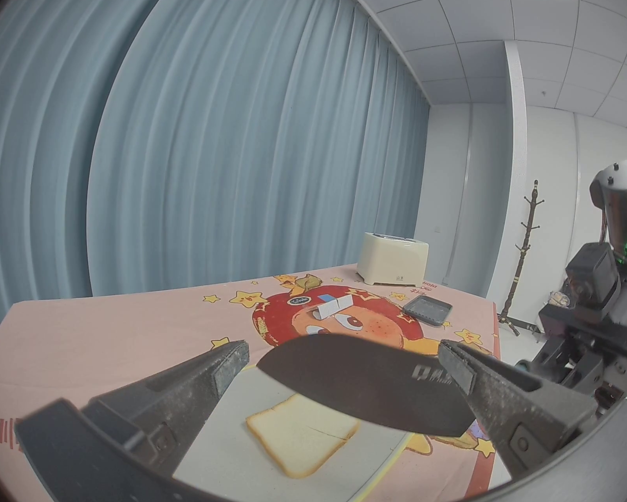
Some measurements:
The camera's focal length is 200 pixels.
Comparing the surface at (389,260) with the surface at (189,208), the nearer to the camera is the surface at (389,260).
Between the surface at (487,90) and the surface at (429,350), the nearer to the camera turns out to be the surface at (429,350).
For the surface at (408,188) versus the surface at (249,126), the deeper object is the surface at (408,188).
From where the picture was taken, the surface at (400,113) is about 181 cm away.
